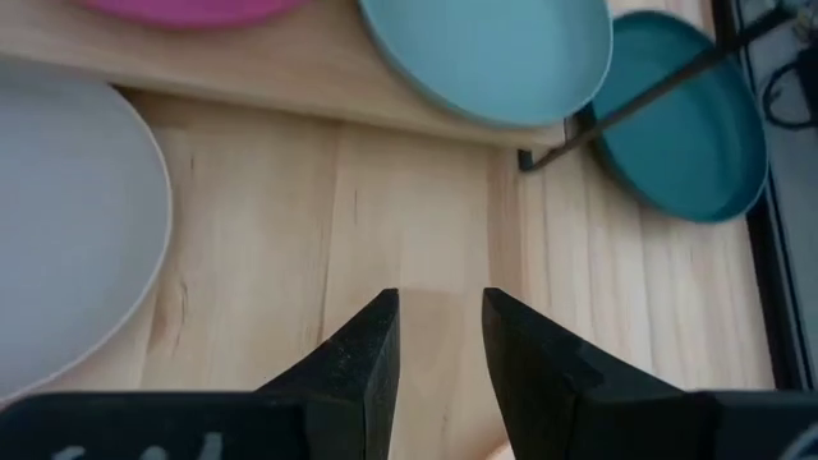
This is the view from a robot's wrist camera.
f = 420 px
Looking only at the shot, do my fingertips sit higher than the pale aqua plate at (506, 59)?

No.

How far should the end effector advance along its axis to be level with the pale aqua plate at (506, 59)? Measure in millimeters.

Still 209 mm.

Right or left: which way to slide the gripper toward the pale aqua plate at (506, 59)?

Right.

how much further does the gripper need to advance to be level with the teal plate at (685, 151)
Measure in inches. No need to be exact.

11 in or so.

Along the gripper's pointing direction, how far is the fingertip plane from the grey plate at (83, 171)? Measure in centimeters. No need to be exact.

It's 13 cm.

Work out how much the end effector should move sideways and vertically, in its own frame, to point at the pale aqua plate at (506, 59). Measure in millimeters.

Shift 58 mm to the right and 67 mm up.

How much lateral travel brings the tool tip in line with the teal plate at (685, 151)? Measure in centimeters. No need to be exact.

25 cm to the right, more or less.

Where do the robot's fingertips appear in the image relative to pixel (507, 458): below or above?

In the image, the robot's fingertips are above pixel (507, 458).

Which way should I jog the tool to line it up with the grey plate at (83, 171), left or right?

Left!

